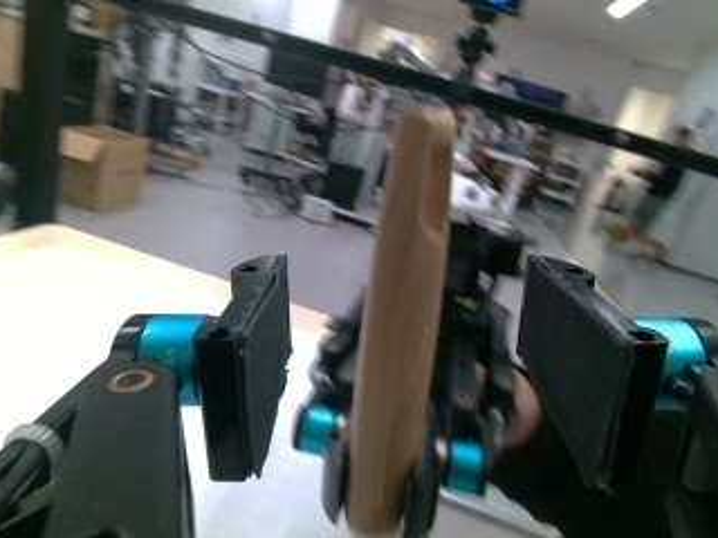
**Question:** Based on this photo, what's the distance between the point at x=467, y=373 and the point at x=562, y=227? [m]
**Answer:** Straight line: 4.9 m.

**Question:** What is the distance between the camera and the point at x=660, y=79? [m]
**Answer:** Close to 4.7 m.

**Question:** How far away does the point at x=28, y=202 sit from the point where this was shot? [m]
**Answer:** 1.2 m, roughly.

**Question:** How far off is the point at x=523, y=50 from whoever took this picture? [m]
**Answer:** It's roughly 4.8 m from the lens.

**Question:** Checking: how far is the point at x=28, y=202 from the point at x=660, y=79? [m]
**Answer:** About 5.4 m.

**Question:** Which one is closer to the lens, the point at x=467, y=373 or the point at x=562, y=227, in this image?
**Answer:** That's the point at x=467, y=373.

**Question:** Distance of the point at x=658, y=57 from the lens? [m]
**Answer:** 4.6 m, roughly.

